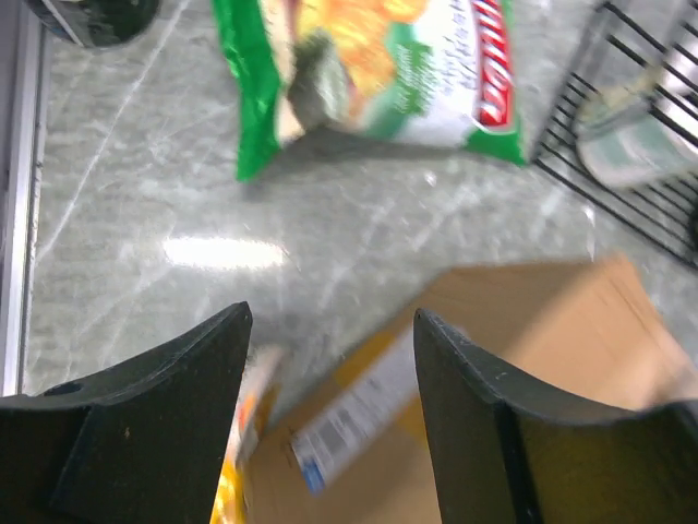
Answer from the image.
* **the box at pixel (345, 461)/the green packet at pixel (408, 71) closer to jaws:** The box
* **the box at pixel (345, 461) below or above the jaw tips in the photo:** Below
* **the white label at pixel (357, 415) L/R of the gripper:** Right
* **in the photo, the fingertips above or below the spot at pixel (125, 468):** Above
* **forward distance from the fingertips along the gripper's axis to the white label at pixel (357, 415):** 1.6 centimetres
